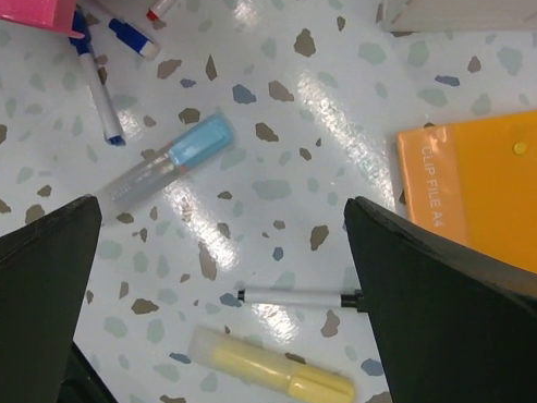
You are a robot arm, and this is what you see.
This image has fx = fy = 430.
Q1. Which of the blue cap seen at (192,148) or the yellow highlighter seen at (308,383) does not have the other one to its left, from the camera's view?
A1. The blue cap.

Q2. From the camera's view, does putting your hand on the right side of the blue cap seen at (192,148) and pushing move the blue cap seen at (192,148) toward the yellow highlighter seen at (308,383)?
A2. No.

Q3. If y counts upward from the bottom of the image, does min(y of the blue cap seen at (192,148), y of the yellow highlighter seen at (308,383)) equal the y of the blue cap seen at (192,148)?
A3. No.

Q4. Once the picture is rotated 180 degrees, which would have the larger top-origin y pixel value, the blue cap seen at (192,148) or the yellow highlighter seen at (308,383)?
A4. The blue cap.

